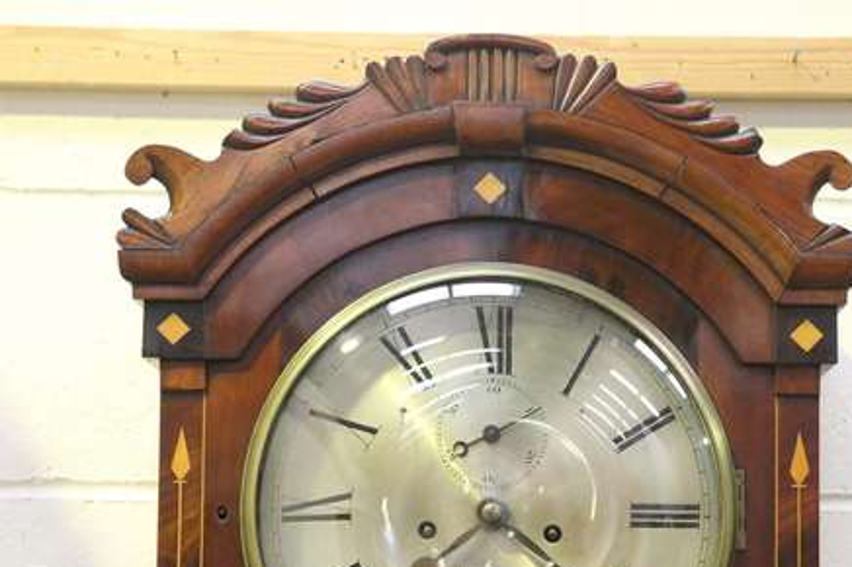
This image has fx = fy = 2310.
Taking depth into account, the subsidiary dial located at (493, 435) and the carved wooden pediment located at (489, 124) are 0.2 meters apart.
